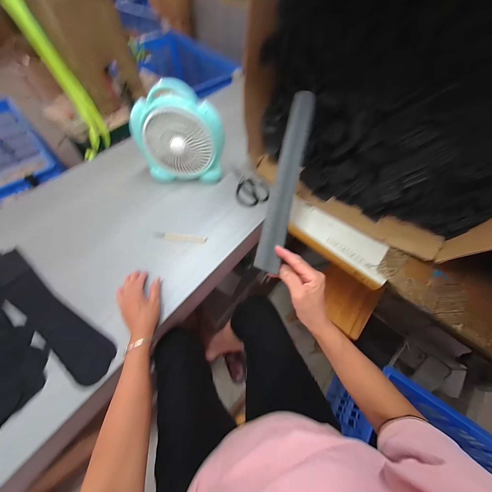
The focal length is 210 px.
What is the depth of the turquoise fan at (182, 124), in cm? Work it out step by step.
Edges: (170, 77), (170, 182)
True size ≈ 29.7 cm
Apparent size = 182 − 77 = 105 px
Distance = focal length × true size / apparent size = 210 × 29.7 / 105 = 59.4 cm
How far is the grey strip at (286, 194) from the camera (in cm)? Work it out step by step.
Edges: (308, 90), (264, 272)
True size ≈ 37.3 cm
Apparent size = √((308 − 264)² + (272 − 90)²) = 187 px
Distance = focal length × true size / apparent size = 210 × 37.3 / 187 = 41.9 cm
